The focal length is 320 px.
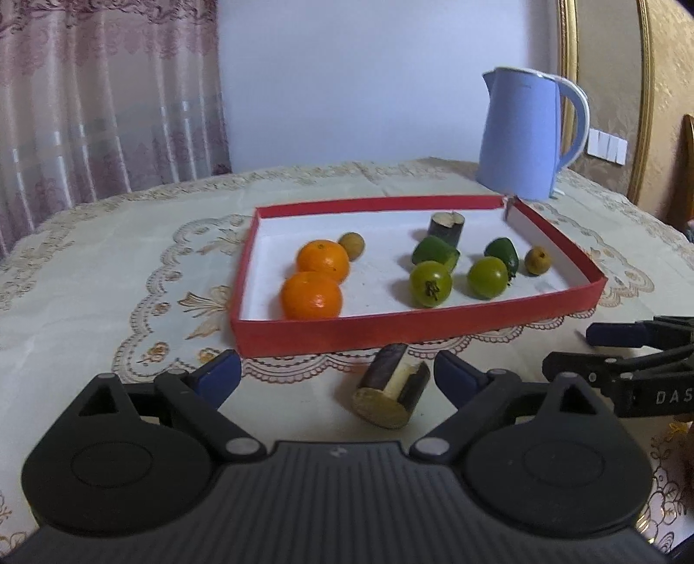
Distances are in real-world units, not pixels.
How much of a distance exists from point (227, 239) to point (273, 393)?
8.58 inches

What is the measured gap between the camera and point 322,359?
20.3 centimetres

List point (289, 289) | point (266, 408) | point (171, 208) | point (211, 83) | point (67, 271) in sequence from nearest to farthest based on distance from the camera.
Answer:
point (266, 408)
point (289, 289)
point (67, 271)
point (171, 208)
point (211, 83)

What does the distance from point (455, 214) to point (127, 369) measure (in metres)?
0.324

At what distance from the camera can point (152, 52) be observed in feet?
2.388

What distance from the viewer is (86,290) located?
0.265 meters

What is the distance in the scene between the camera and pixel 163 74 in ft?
2.731

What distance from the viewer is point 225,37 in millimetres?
940

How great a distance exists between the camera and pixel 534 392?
0.079 m

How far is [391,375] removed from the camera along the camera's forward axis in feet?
0.498

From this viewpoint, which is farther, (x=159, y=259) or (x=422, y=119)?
(x=422, y=119)

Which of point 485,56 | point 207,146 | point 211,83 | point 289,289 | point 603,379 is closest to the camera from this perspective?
point 603,379

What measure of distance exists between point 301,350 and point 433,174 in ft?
1.551

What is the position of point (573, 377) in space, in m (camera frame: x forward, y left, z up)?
(0.077, -0.072, -0.032)

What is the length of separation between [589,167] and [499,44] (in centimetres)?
50.0

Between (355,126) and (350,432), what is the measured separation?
1.097 meters

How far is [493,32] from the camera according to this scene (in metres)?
0.745

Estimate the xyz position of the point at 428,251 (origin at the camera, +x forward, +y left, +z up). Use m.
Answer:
(0.263, -0.075, 0.020)

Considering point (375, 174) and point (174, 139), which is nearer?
point (375, 174)

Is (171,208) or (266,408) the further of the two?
(171,208)

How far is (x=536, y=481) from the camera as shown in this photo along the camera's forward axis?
0.140 feet

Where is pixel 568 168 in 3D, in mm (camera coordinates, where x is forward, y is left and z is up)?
(819, -750, 346)

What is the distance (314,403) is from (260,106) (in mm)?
1191
